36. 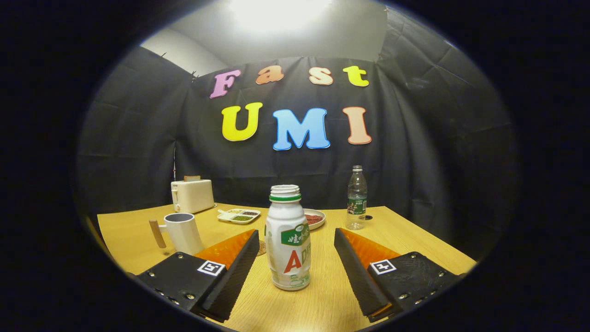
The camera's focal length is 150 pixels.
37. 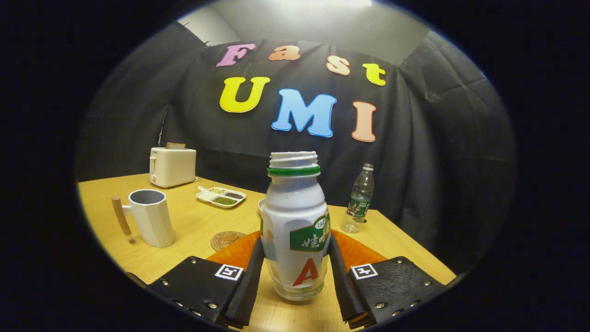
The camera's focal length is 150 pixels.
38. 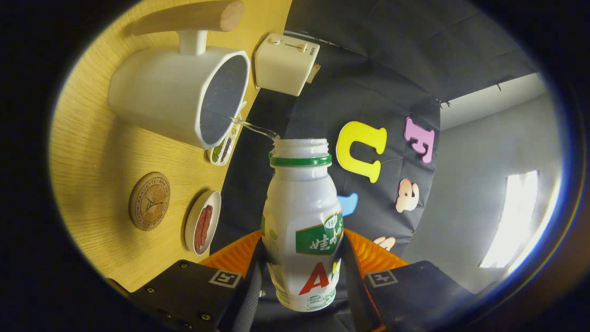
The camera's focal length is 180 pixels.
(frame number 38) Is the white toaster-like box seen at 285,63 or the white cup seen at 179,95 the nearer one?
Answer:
white cup
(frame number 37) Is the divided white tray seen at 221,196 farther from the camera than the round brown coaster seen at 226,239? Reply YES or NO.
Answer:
YES
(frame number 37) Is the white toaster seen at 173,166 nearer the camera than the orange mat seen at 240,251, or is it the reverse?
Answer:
orange mat
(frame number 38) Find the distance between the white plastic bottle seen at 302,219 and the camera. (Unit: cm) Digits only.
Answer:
9.6
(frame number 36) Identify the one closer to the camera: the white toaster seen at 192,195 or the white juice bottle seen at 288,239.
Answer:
white juice bottle
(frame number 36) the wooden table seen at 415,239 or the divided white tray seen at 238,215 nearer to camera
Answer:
wooden table
